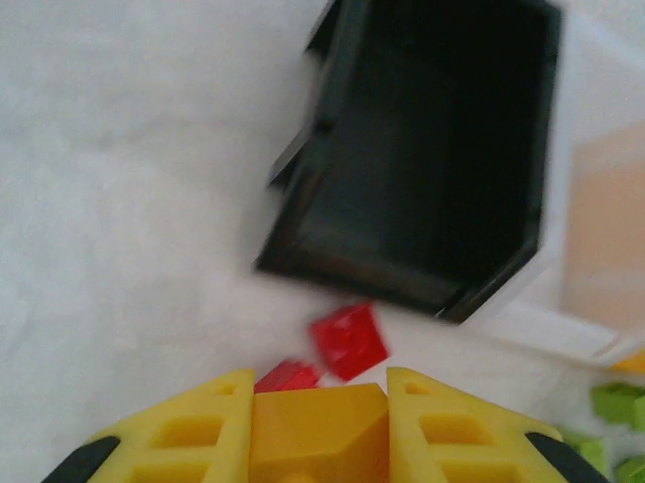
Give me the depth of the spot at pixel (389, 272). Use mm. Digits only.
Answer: 195
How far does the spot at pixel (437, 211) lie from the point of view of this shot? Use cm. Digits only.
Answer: 25.2
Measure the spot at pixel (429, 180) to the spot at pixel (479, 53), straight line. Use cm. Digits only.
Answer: 8.5
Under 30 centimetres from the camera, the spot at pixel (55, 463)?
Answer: Yes
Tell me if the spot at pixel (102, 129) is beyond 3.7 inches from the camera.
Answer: Yes
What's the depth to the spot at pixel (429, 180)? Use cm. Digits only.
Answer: 25.9
